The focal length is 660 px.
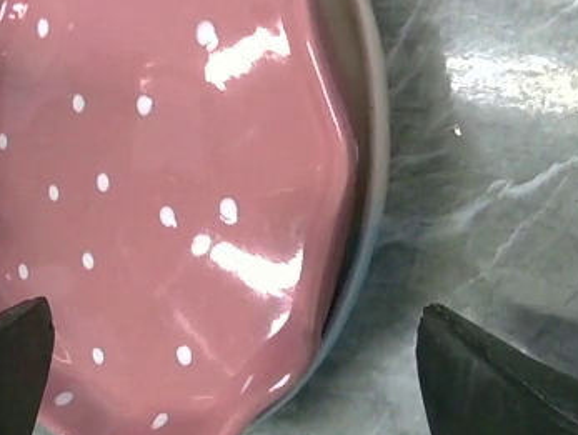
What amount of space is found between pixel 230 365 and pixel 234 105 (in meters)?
0.076

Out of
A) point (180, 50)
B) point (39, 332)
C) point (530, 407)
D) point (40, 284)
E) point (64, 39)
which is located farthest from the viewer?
point (40, 284)

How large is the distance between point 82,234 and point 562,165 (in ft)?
0.516

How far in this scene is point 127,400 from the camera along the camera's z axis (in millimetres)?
225

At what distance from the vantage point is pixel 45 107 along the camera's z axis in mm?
234

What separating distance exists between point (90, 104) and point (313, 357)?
0.118 meters

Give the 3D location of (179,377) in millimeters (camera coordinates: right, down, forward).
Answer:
(-36, 52, 209)

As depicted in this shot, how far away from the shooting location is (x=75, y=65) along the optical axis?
0.222m

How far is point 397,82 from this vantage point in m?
0.174

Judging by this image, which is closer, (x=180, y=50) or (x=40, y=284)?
(x=180, y=50)

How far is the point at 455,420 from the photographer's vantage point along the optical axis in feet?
0.395

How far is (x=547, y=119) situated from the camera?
15.1 centimetres

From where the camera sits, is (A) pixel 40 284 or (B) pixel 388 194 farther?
(A) pixel 40 284

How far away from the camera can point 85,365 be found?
0.777ft

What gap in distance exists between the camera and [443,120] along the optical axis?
0.167m

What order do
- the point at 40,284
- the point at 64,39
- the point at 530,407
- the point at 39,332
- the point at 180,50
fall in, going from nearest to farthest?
the point at 530,407 < the point at 39,332 < the point at 180,50 < the point at 64,39 < the point at 40,284

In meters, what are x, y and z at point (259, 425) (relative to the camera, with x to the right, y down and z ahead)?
(-0.010, 0.069, 0.214)

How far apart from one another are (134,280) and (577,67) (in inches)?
5.68

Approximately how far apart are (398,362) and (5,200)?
16.9cm

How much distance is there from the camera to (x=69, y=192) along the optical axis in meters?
0.231

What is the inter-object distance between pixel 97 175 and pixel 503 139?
5.21 inches

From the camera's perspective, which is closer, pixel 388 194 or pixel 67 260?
pixel 388 194

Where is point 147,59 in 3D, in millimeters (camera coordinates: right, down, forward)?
(-44, -49, 202)
